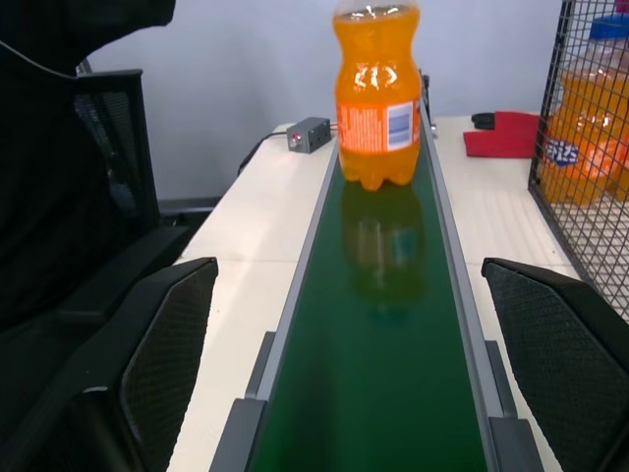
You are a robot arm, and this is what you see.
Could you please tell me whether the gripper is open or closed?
The gripper is open.
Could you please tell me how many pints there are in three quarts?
There are six pints in three quarts.
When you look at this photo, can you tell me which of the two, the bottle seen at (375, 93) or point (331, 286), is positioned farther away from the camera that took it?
The bottle seen at (375, 93).
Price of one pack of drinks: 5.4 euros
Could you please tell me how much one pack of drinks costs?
5.4 euros
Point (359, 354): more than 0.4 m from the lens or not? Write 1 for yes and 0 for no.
0
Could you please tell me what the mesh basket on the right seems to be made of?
Black metal wire
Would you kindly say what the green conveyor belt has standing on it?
A bottle of orange drink is standing on the green conveyor belt.
